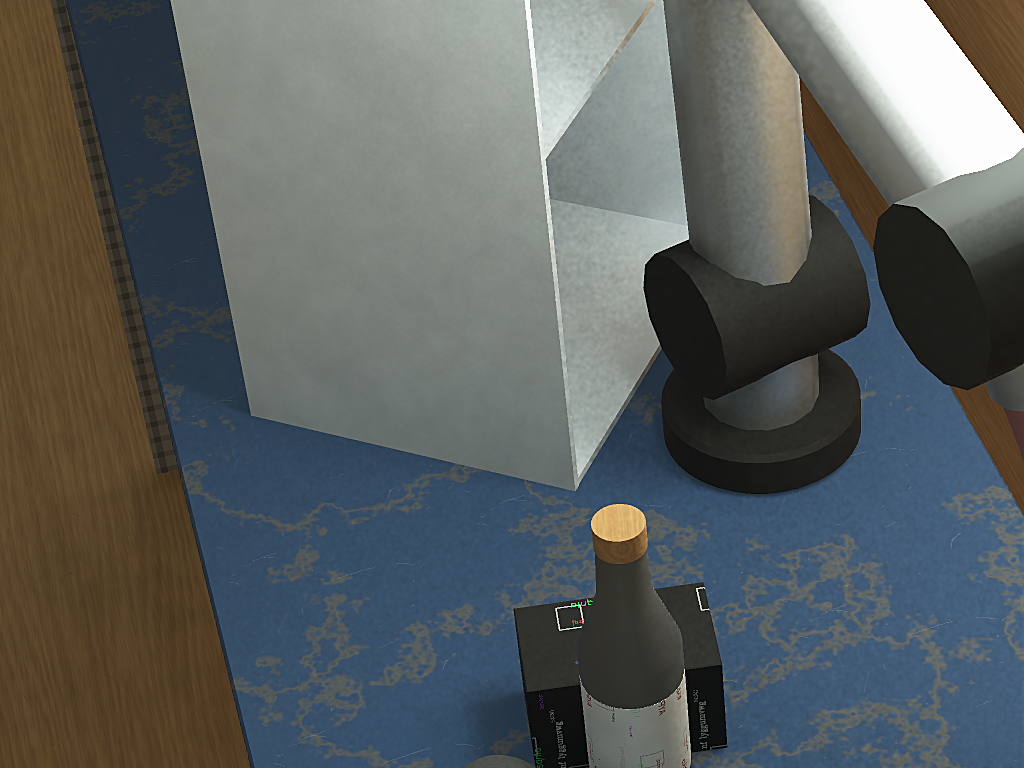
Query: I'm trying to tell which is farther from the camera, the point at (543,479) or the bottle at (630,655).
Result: point at (543,479)
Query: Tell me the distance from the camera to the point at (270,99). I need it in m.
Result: 1.88
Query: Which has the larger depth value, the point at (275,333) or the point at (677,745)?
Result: point at (275,333)
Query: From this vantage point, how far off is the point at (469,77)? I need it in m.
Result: 1.80
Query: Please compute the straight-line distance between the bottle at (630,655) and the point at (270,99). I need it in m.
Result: 0.45
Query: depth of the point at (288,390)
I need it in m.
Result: 2.05
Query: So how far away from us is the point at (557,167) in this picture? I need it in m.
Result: 2.21
